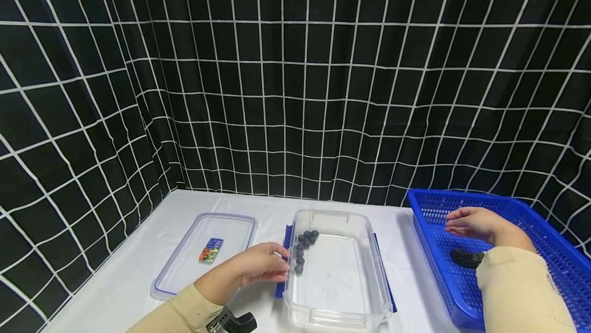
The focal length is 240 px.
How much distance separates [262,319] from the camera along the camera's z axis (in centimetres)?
45.0

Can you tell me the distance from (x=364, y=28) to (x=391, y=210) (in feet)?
1.70

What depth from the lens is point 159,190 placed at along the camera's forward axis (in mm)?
704

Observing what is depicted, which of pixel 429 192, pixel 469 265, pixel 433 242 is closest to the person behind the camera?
pixel 469 265

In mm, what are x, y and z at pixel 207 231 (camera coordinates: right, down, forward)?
(-193, 180, 619)

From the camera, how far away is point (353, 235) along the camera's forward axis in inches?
23.63

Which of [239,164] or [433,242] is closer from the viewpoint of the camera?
[433,242]

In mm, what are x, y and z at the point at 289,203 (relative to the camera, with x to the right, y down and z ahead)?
(21, 120, 743)

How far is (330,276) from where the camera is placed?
1.701ft

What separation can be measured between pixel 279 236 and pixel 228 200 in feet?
0.73

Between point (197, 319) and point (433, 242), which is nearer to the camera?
point (197, 319)

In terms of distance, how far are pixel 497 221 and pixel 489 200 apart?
0.23 m

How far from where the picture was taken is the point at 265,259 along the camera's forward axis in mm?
415

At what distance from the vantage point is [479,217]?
0.47 m

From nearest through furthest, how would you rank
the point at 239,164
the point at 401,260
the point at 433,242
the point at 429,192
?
the point at 433,242 → the point at 401,260 → the point at 429,192 → the point at 239,164

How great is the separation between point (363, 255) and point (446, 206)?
265 millimetres

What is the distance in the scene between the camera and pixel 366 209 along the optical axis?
0.70m

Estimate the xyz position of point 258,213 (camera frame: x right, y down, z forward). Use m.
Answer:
(-0.069, 0.146, 0.688)

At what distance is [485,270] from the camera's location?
1.242 ft

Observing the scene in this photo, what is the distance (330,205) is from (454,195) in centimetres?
32.2

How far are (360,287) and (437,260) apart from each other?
160 millimetres

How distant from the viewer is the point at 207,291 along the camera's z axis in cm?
35.7

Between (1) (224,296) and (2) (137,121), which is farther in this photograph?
(2) (137,121)
